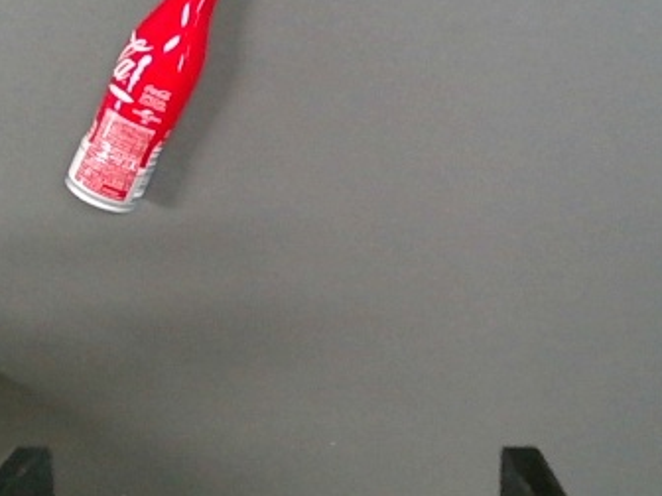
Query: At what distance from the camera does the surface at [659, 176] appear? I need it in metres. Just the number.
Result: 0.548
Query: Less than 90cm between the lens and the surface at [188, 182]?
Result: Yes.
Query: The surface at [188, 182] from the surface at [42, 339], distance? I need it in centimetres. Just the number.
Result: 17.1
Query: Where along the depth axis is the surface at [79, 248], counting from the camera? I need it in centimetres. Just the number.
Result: 56.2
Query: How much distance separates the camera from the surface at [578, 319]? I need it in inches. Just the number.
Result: 22.8
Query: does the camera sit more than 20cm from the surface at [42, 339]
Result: Yes.
